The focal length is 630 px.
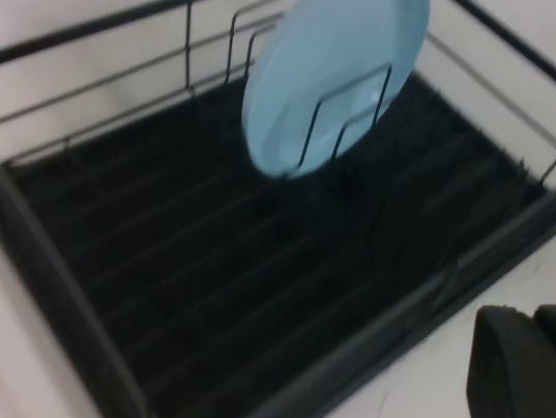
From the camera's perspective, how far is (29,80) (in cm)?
60.6

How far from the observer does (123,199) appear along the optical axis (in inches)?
19.89

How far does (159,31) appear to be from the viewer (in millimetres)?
662

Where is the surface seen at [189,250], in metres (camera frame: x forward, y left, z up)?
(0.479, 0.067, -0.032)

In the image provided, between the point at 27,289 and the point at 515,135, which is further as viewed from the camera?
the point at 515,135

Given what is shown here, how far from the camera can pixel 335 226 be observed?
0.508m

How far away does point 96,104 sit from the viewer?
0.593m

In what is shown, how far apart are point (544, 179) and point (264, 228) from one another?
10.39 inches

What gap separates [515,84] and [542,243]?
8.21 inches

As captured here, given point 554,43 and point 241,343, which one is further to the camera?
point 554,43

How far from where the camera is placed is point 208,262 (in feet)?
1.556

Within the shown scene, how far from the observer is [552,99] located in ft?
2.159

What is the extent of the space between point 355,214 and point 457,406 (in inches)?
6.53

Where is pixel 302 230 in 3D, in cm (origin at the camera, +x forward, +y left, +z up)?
(50.3, -2.0, -1.8)

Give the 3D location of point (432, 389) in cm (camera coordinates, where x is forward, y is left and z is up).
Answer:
(46.0, -11.3, -13.2)

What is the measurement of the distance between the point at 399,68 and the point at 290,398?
28.9 cm

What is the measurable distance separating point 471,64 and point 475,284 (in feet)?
0.963

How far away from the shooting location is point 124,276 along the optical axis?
0.462 meters

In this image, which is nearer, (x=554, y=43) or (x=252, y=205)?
(x=252, y=205)

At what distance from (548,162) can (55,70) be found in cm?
48.2

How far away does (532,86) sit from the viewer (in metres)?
0.668
